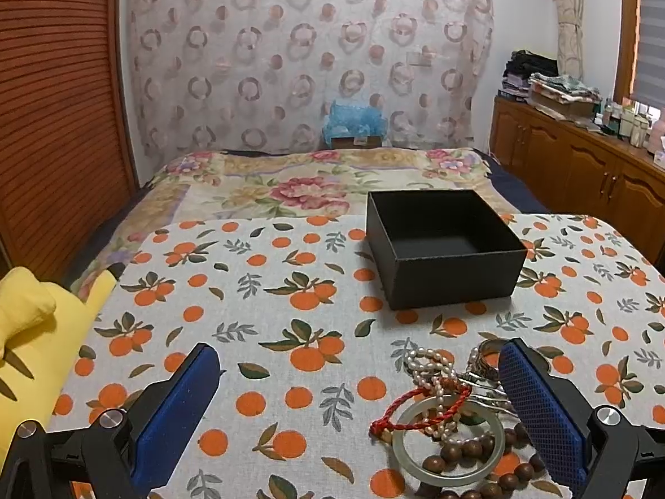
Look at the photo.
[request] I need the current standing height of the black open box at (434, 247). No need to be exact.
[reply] 6 cm
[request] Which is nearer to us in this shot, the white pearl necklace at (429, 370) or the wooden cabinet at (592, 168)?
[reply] the white pearl necklace
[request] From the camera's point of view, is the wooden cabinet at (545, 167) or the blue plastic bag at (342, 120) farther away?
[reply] the blue plastic bag
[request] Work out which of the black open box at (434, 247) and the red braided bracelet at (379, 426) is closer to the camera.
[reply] the red braided bracelet
